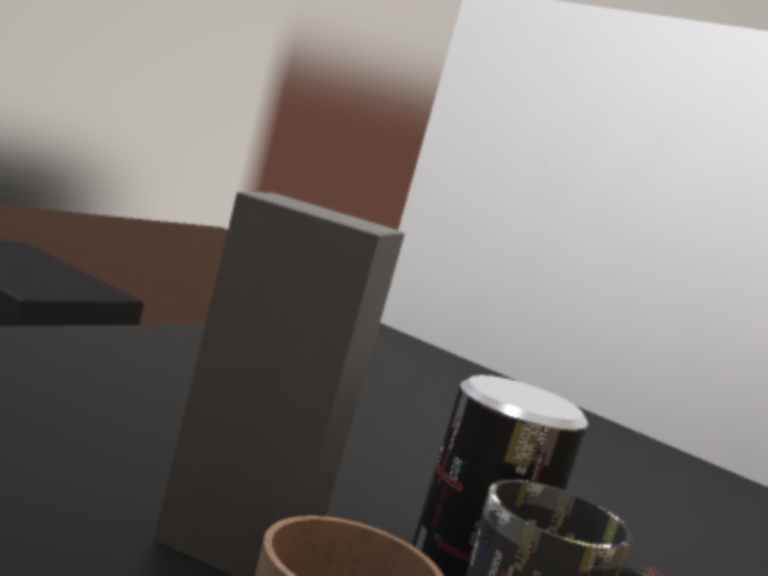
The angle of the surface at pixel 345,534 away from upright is 1 deg.
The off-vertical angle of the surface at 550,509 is 2 deg.
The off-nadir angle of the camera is 81 deg.
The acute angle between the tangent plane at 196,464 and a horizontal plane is 90 deg.
